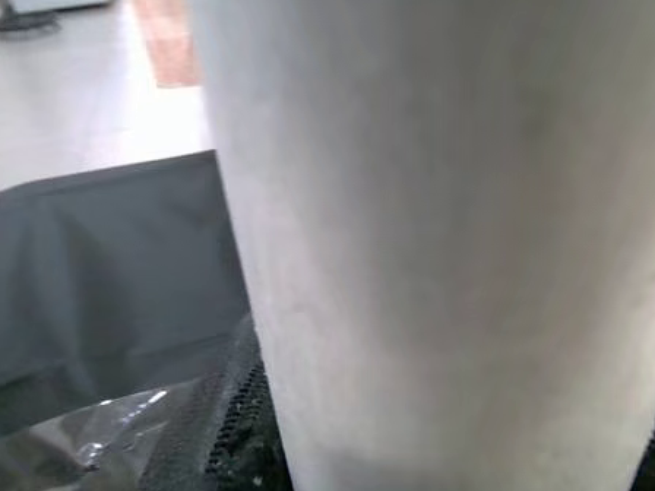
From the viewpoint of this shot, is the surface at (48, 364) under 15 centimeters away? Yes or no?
No.
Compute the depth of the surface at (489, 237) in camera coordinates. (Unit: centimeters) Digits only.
4.3
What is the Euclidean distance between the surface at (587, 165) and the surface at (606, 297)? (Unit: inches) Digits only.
0.5
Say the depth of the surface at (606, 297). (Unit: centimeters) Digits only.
4.6
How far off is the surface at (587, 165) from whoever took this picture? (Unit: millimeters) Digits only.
39
